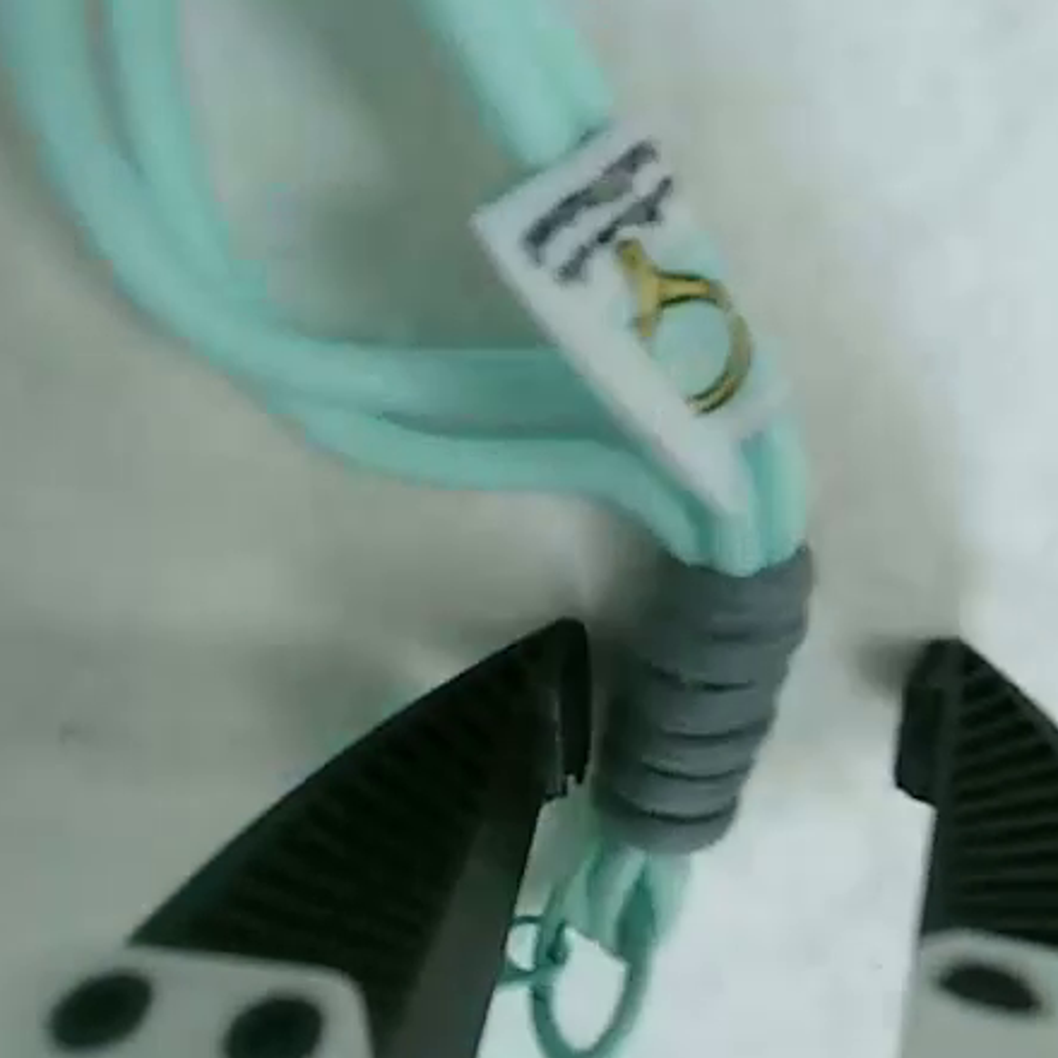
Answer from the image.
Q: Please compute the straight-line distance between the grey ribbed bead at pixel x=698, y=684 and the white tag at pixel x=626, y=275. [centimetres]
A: 5.0cm
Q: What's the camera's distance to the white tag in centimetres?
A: 10.0cm
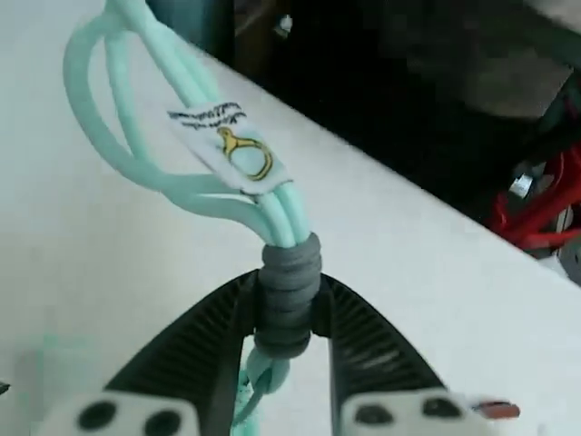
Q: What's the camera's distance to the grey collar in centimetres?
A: 12.1cm
